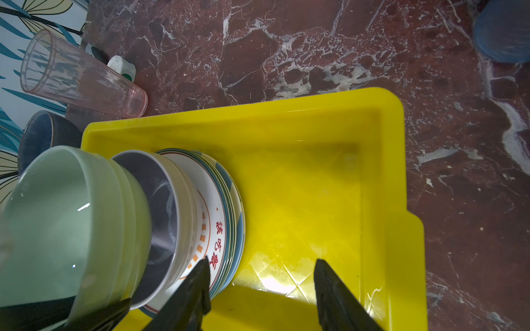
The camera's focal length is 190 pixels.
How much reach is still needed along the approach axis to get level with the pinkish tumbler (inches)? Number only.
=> 8.3
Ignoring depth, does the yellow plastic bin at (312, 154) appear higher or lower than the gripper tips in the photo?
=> Higher
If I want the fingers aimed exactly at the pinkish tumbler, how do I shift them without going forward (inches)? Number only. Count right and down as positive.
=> [-10.3, -2.9]
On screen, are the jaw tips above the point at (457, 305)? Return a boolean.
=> True
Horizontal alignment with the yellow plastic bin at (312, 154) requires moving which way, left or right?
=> right
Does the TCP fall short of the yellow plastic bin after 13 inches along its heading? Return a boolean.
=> False
